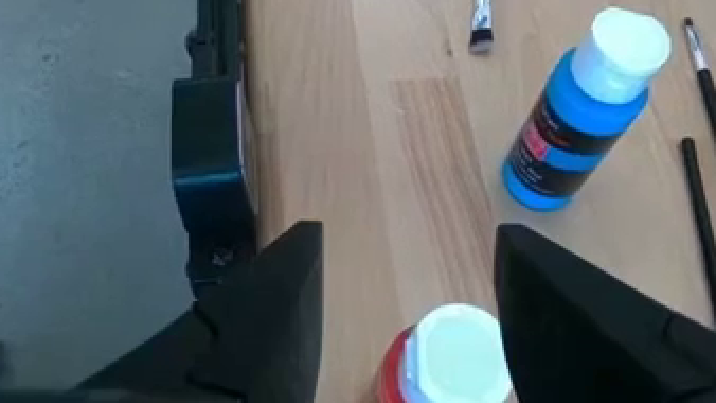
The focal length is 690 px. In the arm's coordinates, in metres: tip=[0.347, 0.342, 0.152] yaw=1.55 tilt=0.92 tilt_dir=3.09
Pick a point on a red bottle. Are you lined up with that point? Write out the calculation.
Red bottle: at (437, 382)
Where the gripper would land, going straight down: (376, 388)
Error right in the picture ≈ 0.012 m
Error up in the picture ≈ -0.005 m
Picture right, in the arm's axes = (cos(yaw), sin(yaw)) = (cos(1.55), sin(1.55)) = (0.021, 1.000)
Picture up, in the arm's axes = (-sin(yaw), cos(yaw)) = (-1.000, 0.021)
Move = error right · picture right + error up · picture up = 0.012 · (0.021, 1.000) + (-0.005) · (-1.000, 0.021) = (0.005, 0.012) m
Target = tip + move = (0.347, 0.342) + (0.005, 0.012) = (0.352, 0.354) m
Distance to move = √(0.005² + 0.012²) = 0.013 m
Lined up (within 0.02 m)? 0.013 < 0.02, so yes
